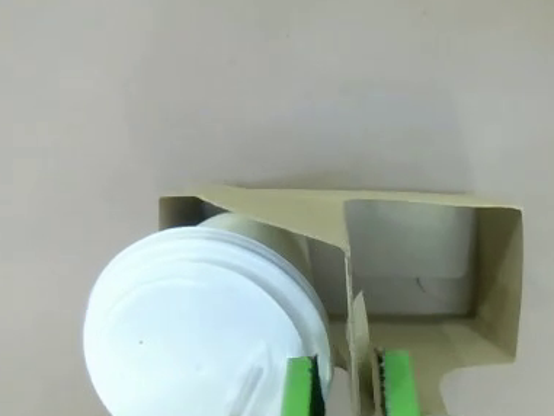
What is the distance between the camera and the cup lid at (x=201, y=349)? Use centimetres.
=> 17.0 centimeters
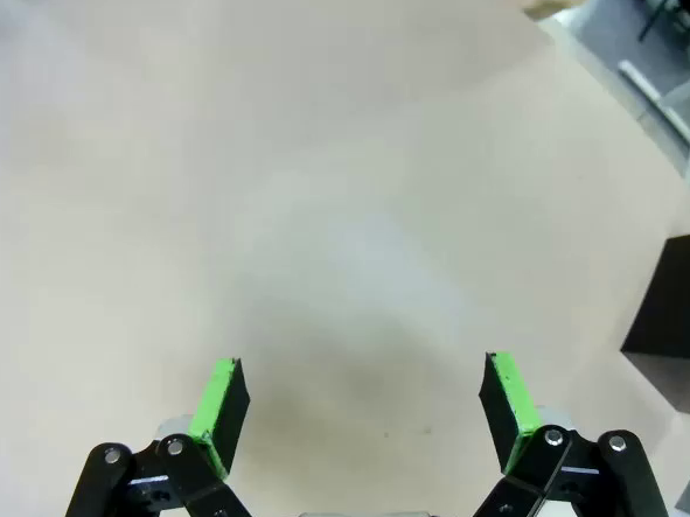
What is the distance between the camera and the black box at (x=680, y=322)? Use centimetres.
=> 23.1 centimeters
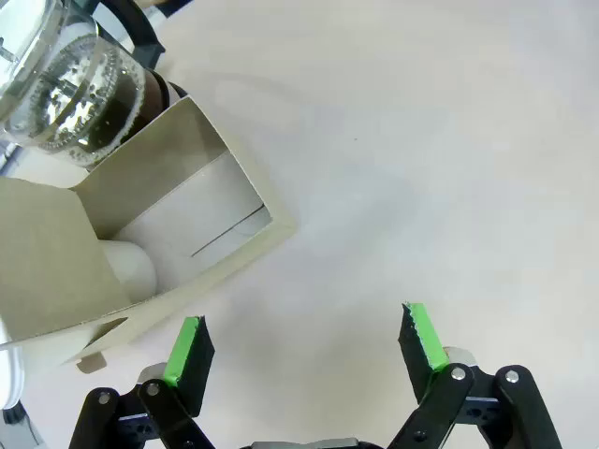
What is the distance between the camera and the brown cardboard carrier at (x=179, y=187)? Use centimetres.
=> 26.5 centimeters
